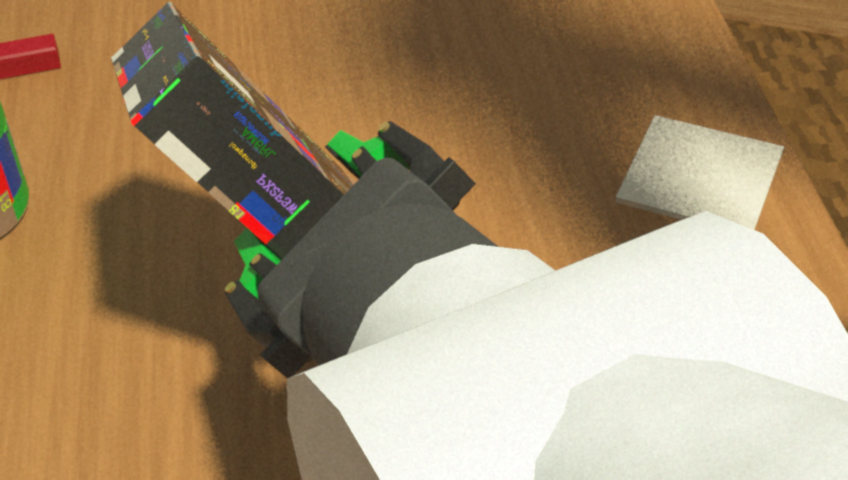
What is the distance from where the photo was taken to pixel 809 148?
1.887m

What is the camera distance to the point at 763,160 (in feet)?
2.337

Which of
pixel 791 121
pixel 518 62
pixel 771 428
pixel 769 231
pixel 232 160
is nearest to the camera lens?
pixel 771 428

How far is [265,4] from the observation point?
0.835m

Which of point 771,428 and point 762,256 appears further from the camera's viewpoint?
point 762,256

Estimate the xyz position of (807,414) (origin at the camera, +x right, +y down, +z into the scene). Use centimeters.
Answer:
(7.1, 3.3, 24.4)

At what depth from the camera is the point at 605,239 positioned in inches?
26.68

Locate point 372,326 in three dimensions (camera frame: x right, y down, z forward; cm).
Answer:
(-1.5, 2.4, 37.1)

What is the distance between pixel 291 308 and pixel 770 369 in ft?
0.607

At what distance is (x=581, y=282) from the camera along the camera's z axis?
0.320 meters

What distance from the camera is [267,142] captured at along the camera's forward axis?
512mm

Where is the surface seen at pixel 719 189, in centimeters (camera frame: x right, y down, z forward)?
(15.7, -2.7, 69.7)

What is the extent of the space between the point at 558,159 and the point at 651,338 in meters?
0.429

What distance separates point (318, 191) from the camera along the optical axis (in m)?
0.527

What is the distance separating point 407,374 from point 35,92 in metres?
0.544

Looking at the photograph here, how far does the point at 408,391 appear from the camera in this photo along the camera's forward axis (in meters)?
0.291

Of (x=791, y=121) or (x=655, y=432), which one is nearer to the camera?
(x=655, y=432)

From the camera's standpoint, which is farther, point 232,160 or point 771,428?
point 232,160

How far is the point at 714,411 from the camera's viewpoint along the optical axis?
0.257 m

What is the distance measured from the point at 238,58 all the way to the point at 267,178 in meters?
0.295

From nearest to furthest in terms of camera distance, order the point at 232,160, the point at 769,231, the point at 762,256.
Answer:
the point at 762,256 → the point at 232,160 → the point at 769,231

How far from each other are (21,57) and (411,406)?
1.850ft

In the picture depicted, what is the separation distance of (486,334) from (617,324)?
30 mm
